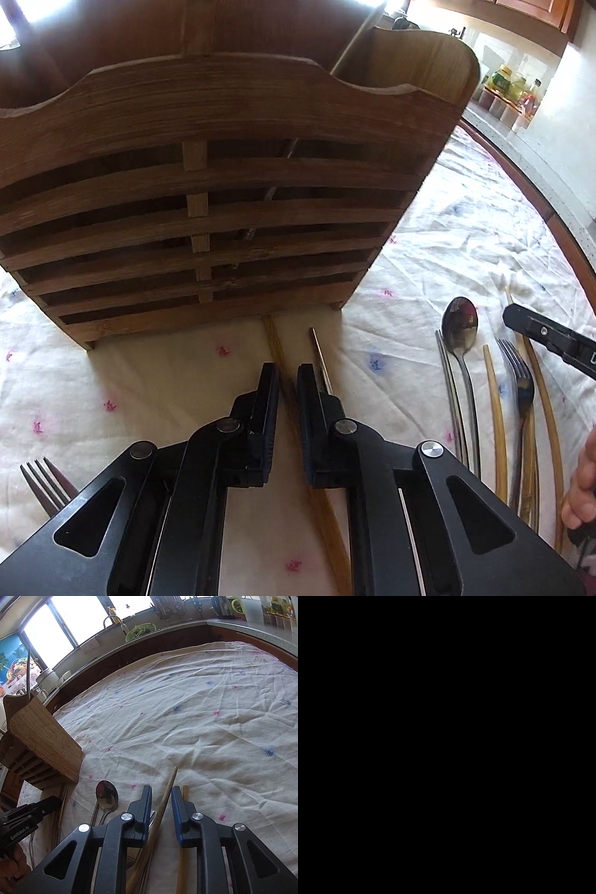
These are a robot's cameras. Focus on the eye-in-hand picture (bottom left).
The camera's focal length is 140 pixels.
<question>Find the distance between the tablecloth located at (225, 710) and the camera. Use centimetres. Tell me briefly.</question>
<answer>The tablecloth located at (225, 710) appears at a camera distance of 15.5 centimetres.</answer>
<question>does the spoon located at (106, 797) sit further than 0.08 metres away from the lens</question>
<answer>yes</answer>
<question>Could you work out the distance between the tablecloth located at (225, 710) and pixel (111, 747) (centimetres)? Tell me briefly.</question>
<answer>The 3D distance between the tablecloth located at (225, 710) and pixel (111, 747) comes to 16.5 centimetres.</answer>
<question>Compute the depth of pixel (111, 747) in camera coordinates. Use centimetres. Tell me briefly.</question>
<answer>The z-distance from the camera to pixel (111, 747) is 20.3 centimetres.</answer>
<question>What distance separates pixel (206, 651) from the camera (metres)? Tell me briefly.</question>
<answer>From the viewpoint of this photo, pixel (206, 651) is 0.280 metres away.</answer>
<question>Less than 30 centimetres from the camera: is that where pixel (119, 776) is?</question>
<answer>yes</answer>
